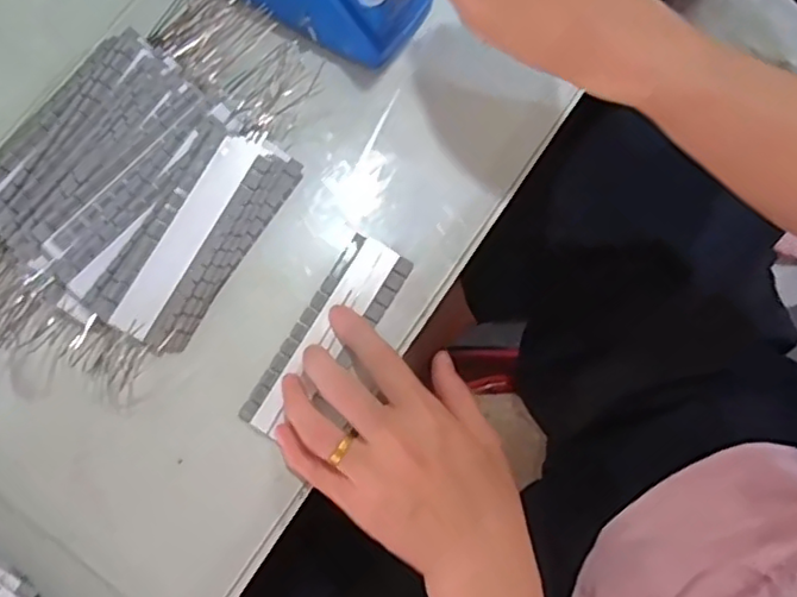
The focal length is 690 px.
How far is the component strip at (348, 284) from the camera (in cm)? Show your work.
Edges: (386, 245), (263, 436)
Physical size ≈ 12.9 cm
Apparent size = √((386 - 263)² + (436 - 245)²) = 227 px
Distance from the camera = focal length · physical size / apparent size = 690 · 12.9 / 227 = 39.2 cm
